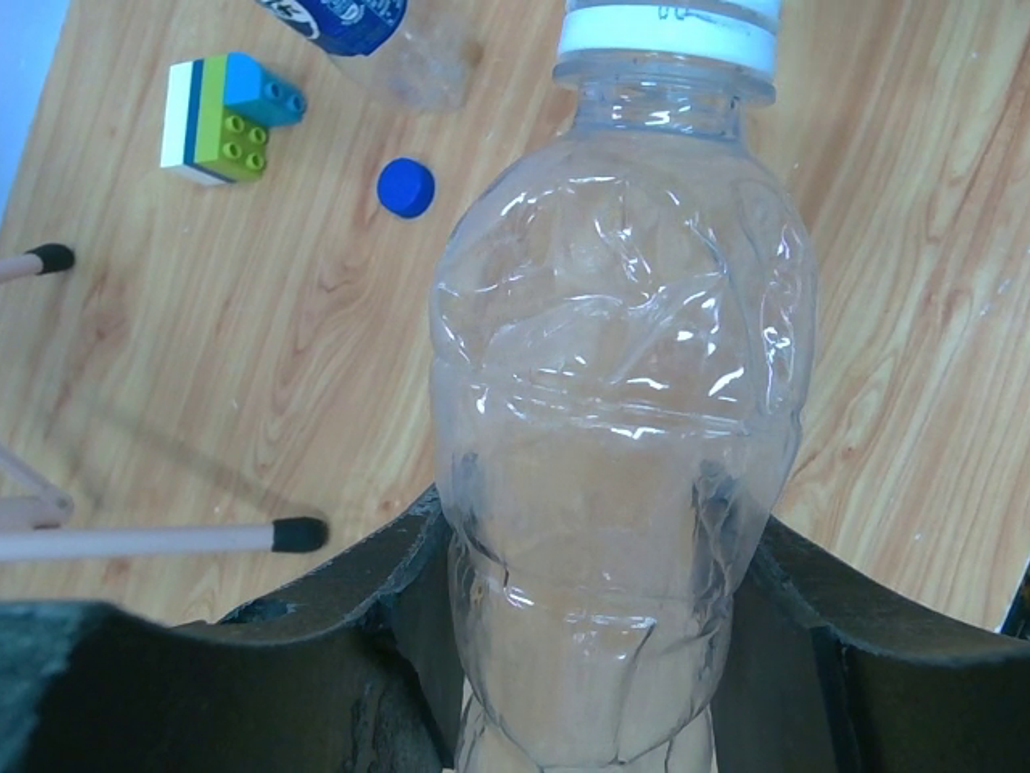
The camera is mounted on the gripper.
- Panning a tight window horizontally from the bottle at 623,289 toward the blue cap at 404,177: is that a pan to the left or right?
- left
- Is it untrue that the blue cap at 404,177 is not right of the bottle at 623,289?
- no
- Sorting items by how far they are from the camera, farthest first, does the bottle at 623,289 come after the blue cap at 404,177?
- yes
